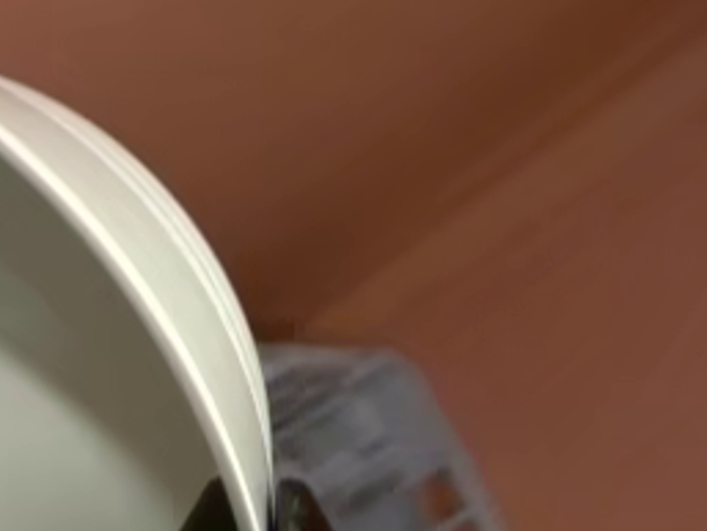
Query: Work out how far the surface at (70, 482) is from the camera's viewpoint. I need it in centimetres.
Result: Around 13.4 cm.
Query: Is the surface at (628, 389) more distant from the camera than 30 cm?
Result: Yes.
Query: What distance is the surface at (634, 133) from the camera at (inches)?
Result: 20.4 in from the camera.
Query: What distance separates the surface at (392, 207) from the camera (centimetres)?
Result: Approximately 52.7 cm.
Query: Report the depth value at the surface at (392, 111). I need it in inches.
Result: Maybe 17.1 in.
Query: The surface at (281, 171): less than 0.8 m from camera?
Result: Yes.
